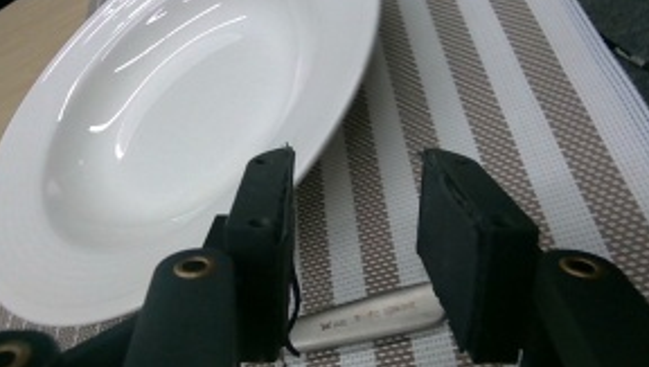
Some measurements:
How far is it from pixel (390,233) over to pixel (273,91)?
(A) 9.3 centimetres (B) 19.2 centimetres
A
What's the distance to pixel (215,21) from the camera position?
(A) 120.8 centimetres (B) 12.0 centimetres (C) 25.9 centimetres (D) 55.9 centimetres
C
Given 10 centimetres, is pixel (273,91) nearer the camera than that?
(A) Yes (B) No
B
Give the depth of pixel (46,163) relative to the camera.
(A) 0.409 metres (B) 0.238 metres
B
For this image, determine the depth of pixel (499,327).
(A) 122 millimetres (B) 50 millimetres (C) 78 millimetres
C
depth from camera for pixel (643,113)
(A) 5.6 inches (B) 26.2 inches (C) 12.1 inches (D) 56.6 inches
A
